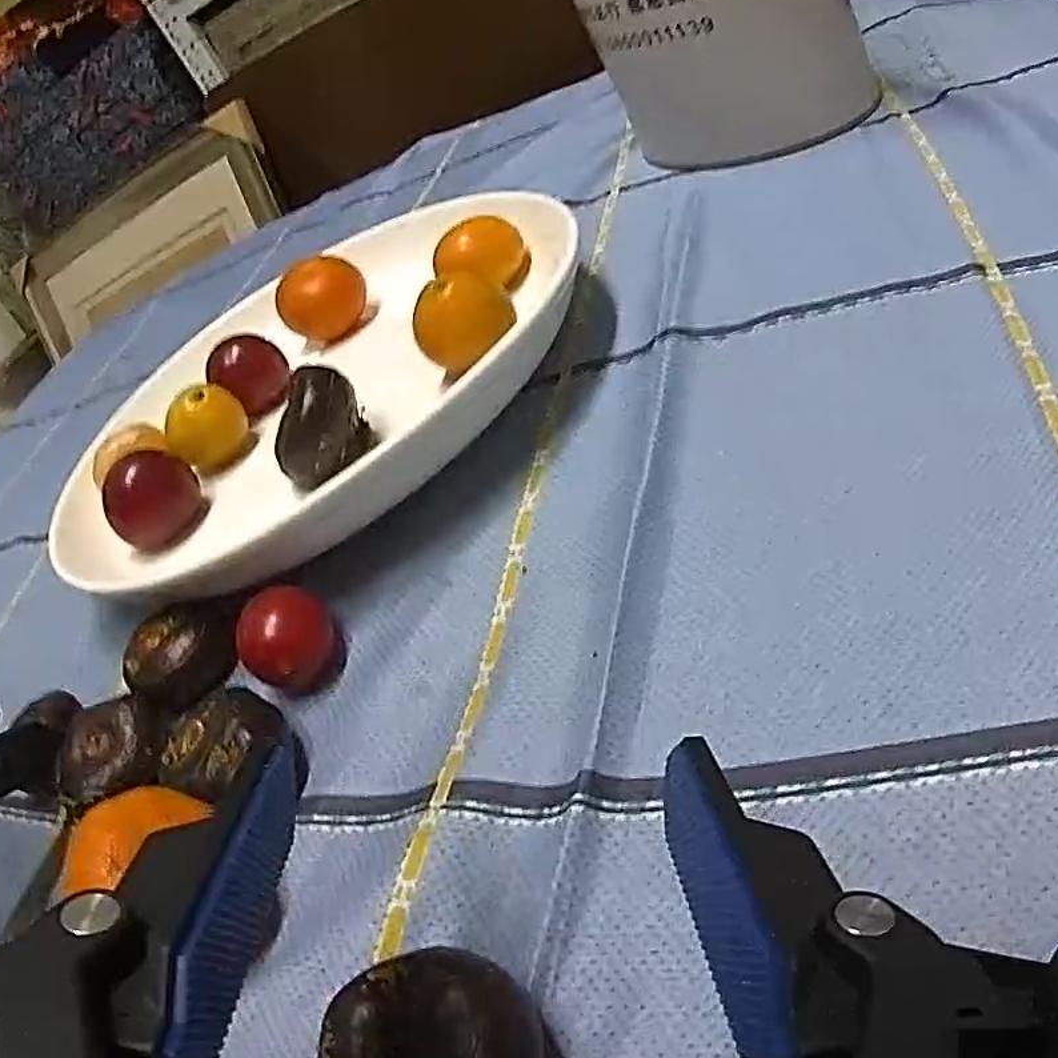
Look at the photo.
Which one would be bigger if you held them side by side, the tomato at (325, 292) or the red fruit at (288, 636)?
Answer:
tomato
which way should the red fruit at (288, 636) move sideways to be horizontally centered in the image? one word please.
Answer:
right
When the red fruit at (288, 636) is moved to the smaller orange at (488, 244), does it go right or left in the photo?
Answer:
right
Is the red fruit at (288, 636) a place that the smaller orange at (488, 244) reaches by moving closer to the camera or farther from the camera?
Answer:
closer
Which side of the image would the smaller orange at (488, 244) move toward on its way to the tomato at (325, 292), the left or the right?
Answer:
left
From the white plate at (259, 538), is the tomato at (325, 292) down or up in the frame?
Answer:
up
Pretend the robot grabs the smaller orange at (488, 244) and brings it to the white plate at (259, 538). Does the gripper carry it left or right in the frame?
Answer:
left
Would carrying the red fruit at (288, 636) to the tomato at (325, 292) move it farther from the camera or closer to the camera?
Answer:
farther
